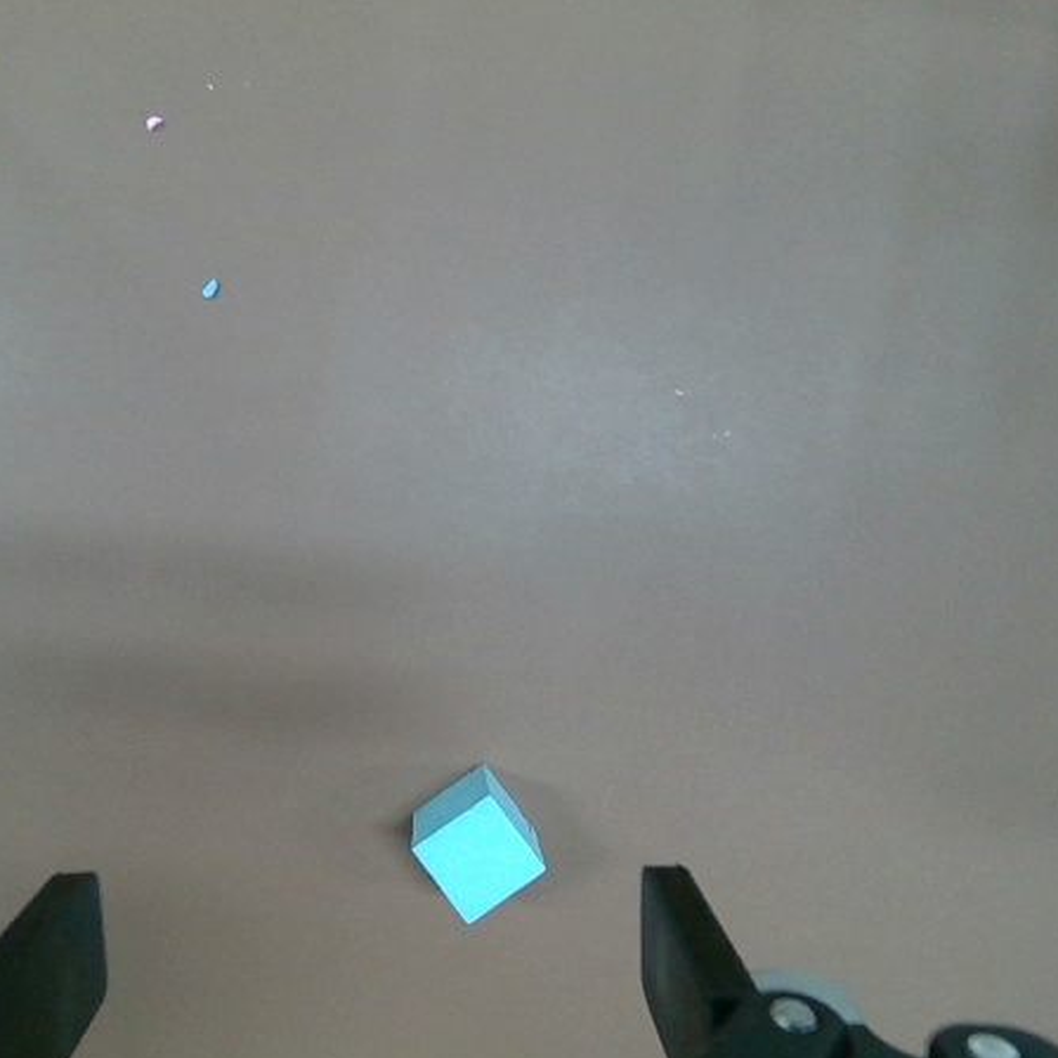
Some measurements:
object width the light blue block near (478, 844): 6.6 centimeters
